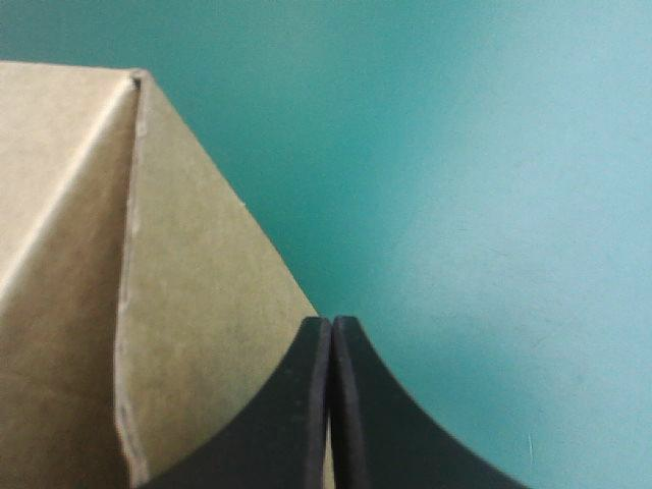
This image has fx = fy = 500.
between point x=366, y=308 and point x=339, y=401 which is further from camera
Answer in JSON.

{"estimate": "point x=366, y=308"}

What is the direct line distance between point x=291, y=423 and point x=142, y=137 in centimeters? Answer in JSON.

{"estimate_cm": 7.7}

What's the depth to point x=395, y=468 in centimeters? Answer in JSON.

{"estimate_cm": 6.4}

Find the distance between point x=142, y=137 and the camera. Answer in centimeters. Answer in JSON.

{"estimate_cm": 12.0}

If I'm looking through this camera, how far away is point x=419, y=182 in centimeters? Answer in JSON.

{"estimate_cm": 26.3}

